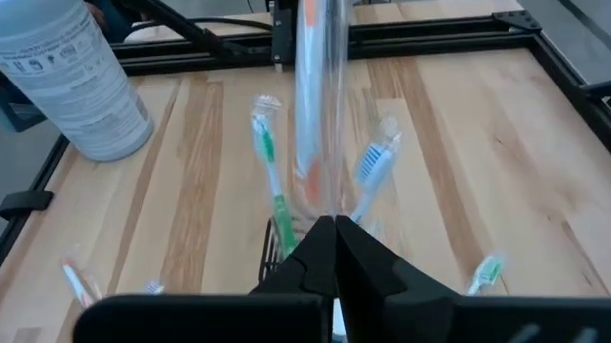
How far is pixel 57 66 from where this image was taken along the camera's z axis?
1.063ft

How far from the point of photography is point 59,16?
307 millimetres

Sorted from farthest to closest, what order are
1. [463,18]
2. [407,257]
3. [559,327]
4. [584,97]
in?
[463,18] > [584,97] > [407,257] > [559,327]

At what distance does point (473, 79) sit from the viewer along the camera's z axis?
0.497m

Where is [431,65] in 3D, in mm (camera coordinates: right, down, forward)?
(204, -172, 522)

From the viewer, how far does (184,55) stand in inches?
22.06

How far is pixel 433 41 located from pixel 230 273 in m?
0.478

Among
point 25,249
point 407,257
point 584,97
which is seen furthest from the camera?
point 584,97

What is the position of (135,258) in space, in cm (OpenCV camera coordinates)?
(-18.6, 9.6, 35.0)

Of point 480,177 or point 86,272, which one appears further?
point 480,177

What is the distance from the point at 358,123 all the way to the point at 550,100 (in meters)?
0.278

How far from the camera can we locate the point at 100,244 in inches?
14.29

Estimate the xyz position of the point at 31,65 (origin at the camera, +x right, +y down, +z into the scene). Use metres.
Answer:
(-0.270, -0.105, 0.315)

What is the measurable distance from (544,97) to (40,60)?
0.624 m

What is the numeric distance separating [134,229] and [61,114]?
15.4 cm

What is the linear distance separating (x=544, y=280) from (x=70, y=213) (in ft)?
1.741

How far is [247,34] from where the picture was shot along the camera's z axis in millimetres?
574

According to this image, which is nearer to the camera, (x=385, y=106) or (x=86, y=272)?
(x=86, y=272)

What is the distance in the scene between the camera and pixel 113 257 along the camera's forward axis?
35.2 cm

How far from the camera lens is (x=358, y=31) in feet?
1.821

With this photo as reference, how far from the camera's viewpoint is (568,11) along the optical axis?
213.0 centimetres

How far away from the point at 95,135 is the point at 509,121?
541 mm

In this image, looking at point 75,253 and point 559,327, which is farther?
point 75,253
